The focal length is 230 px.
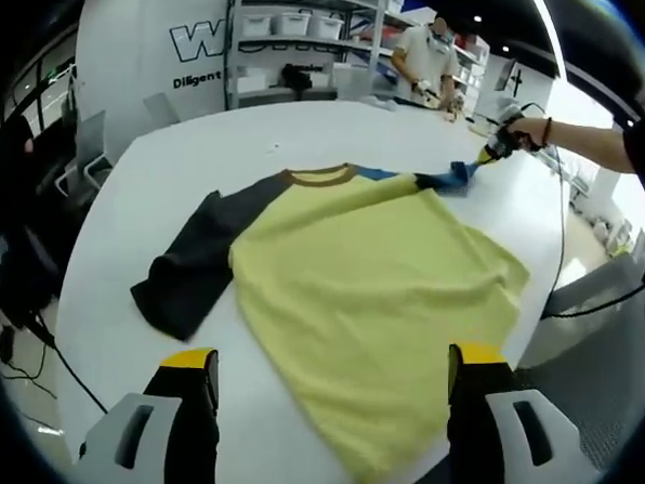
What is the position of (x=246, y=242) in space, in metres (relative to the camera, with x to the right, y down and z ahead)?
(-0.090, 0.000, 0.260)

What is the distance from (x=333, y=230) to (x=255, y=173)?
0.683 ft

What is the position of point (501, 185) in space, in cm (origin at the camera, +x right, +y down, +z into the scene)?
(50.3, -16.3, 48.9)

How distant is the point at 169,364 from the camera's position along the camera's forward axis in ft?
0.25

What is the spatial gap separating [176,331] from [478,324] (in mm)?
309

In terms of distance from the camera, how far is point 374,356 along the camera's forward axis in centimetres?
17.6

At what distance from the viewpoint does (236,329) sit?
189 mm

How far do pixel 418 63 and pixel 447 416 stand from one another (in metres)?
1.77

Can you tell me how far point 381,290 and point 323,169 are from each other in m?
0.27

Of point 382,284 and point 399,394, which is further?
point 382,284

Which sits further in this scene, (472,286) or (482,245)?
(482,245)

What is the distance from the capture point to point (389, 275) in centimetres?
24.0

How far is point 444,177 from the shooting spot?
41.8 centimetres

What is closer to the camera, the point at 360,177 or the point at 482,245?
the point at 482,245

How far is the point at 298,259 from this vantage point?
248 mm

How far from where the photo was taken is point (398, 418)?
0.445 ft

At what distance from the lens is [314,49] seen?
6.861 feet

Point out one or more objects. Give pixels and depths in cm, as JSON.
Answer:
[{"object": "blue sleeve", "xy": [451, 179], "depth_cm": 41.6}, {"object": "soft yellow shirt", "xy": [370, 301], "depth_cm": 21.6}, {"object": "smooth white table", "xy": [144, 194], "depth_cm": 34.7}]
